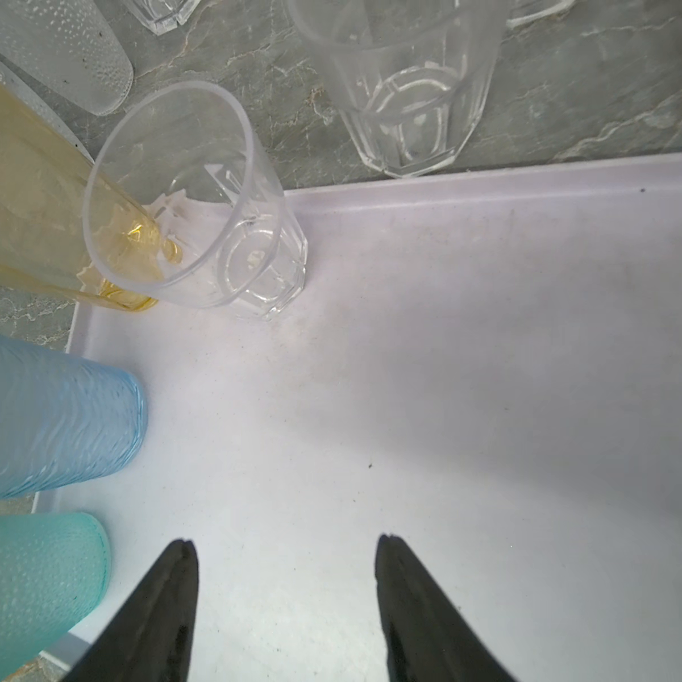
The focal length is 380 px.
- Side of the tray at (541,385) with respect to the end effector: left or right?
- Right
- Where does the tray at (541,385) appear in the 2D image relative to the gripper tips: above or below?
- Above
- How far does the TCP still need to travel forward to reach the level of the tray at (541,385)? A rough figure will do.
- 8cm
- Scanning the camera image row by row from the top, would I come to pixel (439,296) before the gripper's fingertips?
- Yes
